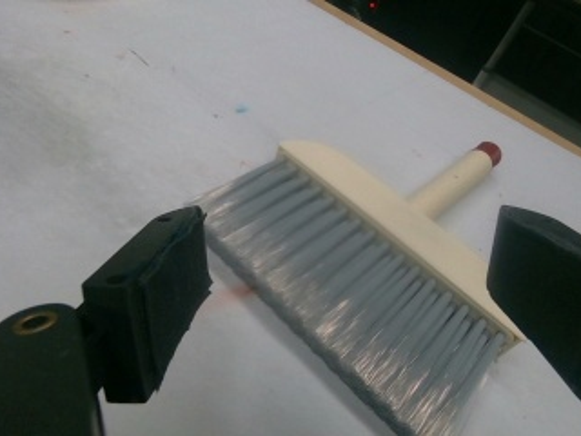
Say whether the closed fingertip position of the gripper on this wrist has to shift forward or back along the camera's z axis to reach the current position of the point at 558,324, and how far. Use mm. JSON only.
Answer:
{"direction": "back", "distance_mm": 38}

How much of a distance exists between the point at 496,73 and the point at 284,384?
1681 millimetres

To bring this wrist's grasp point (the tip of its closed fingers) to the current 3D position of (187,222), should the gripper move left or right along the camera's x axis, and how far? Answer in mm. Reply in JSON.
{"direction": "left", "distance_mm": 40}

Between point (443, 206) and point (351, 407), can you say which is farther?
point (443, 206)

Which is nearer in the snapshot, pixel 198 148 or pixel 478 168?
pixel 198 148

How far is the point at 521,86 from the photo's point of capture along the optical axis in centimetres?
145.1

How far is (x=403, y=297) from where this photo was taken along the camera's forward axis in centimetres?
18.2

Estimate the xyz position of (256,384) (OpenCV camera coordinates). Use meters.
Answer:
(-0.013, 0.065, 0.154)

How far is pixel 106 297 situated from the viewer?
2.60 inches

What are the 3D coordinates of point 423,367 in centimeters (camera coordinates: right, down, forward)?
(5.5, 6.2, 15.9)

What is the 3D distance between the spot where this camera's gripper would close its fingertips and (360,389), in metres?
0.08

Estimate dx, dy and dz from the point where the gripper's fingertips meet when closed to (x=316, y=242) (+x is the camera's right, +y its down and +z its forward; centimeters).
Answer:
(-0.3, 0.6, 8.2)

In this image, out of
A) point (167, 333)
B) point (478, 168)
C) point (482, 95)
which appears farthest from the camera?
point (482, 95)

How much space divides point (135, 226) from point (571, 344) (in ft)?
0.57

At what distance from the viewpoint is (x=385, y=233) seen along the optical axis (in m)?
0.20

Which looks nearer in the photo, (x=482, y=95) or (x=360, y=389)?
(x=360, y=389)

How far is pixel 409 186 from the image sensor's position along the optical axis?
273 mm

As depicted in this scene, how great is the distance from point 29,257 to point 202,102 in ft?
0.50

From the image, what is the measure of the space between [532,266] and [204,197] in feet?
0.50

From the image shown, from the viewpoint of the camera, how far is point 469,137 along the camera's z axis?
1.162 feet

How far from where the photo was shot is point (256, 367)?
15.8cm

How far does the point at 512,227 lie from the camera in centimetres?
8.6

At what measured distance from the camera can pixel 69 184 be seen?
0.651 ft

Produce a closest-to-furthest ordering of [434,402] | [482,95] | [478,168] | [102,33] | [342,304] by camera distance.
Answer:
[434,402] < [342,304] < [478,168] < [102,33] < [482,95]

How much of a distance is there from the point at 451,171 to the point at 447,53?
1653 millimetres

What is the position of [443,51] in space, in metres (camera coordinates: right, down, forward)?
(0.668, -0.723, 1.666)

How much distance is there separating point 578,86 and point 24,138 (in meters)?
1.68
